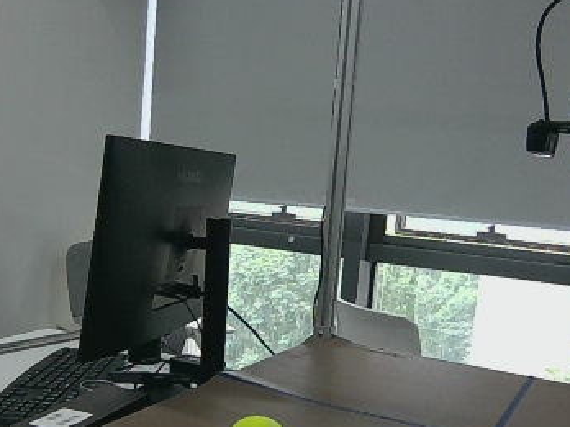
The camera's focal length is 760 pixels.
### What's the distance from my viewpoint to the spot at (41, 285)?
259 cm.

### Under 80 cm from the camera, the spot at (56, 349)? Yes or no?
No.

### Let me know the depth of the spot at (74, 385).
132 cm.

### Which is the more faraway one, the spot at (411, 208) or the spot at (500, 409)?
The spot at (411, 208).

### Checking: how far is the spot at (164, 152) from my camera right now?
120 cm.

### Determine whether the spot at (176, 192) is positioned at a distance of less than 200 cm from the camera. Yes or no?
Yes.

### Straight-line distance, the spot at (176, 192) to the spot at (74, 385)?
40 cm.

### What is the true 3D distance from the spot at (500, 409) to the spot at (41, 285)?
188 cm.

